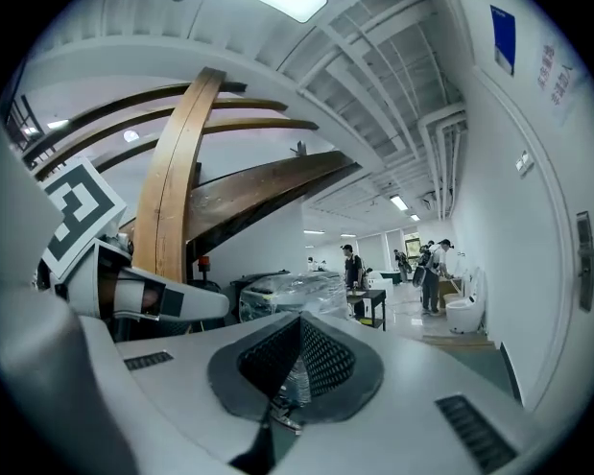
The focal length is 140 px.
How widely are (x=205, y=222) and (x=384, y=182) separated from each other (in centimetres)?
322.2

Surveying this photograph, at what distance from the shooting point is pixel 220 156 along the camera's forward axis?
6.454 feet

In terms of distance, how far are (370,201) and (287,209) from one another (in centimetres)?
204.1

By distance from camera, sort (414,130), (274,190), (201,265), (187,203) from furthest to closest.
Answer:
(414,130), (201,265), (274,190), (187,203)

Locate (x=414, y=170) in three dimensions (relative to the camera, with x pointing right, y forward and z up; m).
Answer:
(2.097, 2.068, 1.225)

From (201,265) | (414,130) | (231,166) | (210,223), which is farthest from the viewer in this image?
(231,166)

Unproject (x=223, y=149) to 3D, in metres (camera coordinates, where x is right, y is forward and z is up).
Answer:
(-1.194, 2.016, 1.432)

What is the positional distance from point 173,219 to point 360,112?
5.899 ft

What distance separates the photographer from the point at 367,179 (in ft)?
7.37

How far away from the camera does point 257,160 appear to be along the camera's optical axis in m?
2.43

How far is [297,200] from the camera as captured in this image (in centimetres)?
276.9

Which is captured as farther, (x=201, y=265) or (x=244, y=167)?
(x=244, y=167)

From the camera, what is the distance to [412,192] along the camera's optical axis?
2.92m

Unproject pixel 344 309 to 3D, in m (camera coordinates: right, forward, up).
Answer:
(0.348, 0.960, -0.522)

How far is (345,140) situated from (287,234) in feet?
5.28

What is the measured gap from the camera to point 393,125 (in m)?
1.12

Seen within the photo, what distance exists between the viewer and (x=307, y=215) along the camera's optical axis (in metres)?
4.02

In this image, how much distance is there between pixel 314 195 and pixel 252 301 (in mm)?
2210

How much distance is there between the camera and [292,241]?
2459 mm

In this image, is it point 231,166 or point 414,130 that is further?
point 231,166

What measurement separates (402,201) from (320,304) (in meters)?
3.15

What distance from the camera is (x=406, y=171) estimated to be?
83.43 inches

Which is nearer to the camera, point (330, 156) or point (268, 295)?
point (268, 295)
